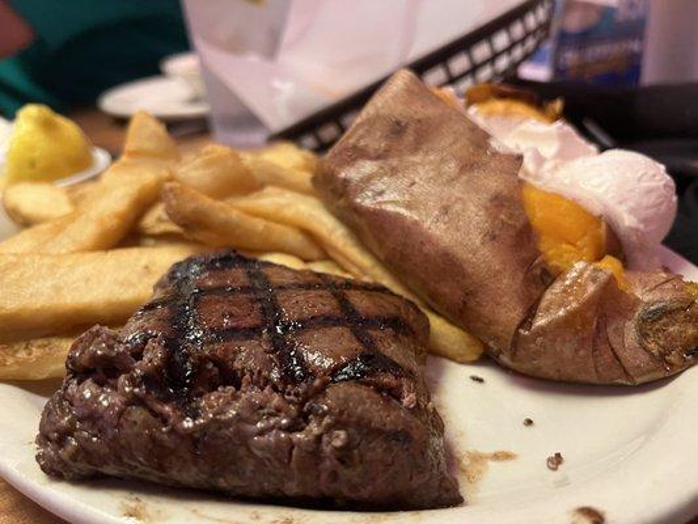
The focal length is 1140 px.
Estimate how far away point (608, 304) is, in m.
0.295
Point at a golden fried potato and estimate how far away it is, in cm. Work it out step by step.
Position in the image: (354, 258)
Edge pixels: (262, 190), (479, 355)
Span in pixels = sqrt((479 - 262)^2 + (355 - 190)^2) = 273 px
Real span: about 7.9 cm
Distance from the camera = focal length * real span / span in pixels = 1140 * 7.9 / 273 = 33.0 cm
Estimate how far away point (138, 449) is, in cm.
25.3
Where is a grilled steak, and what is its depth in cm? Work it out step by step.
Position in the image: (257, 389)
Edge pixels: (64, 381), (430, 401)
Span in pixels = sqrt((430 - 64)^2 + (401 - 381)^2) = 367 px
Real span: about 8.2 cm
Distance from the camera = focal length * real span / span in pixels = 1140 * 8.2 / 367 = 25.5 cm
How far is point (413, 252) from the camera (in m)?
0.314
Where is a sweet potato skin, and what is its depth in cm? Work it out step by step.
Position in the image: (438, 207)
Edge pixels: (367, 105), (519, 322)
Span in pixels = sqrt((519 - 367)^2 + (322 - 105)^2) = 265 px
Real span: about 7.4 cm
Distance from the camera = focal length * real span / span in pixels = 1140 * 7.4 / 265 = 31.8 cm
